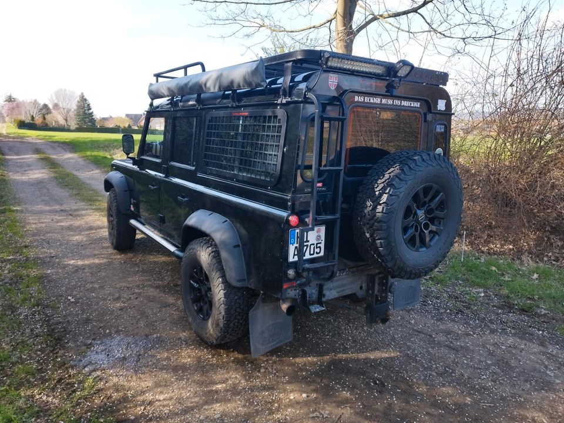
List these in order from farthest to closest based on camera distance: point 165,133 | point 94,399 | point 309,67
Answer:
point 165,133 > point 309,67 > point 94,399

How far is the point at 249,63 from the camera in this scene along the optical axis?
3.29m

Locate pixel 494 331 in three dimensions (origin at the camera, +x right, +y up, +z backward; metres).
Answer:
(2.12, -1.19, -4.27)

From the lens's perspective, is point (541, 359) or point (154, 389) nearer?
point (154, 389)

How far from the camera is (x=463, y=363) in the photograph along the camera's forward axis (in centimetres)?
365

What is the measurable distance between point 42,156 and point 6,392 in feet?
62.2

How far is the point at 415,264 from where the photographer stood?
3.15m

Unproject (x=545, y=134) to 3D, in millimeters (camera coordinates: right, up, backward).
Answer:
(4190, 1228, -6828)

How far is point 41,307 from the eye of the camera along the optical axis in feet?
14.6

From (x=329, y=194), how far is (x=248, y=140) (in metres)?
0.88

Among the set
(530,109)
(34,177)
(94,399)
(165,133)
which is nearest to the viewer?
(94,399)

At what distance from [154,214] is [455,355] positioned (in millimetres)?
3540

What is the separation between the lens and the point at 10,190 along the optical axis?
36.4ft

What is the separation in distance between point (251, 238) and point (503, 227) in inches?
213

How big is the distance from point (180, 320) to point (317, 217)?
2.08m

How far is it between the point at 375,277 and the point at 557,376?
5.55ft

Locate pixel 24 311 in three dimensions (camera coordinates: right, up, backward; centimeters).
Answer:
(-259, -100, -433)

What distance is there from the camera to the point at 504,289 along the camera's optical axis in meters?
5.29

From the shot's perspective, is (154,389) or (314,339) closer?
(154,389)

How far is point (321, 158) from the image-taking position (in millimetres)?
2998

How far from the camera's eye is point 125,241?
6.22m

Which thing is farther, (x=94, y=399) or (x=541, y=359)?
(x=541, y=359)

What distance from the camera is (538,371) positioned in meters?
3.57
